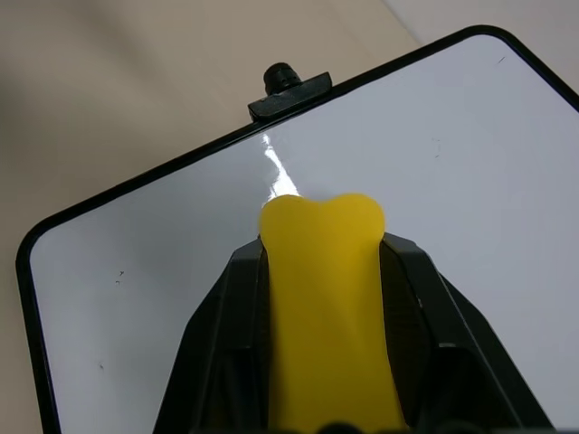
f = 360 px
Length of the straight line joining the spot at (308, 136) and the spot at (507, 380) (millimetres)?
95 millimetres
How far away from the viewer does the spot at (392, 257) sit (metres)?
0.081 metres
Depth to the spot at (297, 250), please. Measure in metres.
0.090 metres
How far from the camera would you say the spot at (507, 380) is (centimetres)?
5.8 centimetres
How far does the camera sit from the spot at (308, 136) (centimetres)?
12.9 centimetres
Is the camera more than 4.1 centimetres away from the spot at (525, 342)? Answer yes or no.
yes
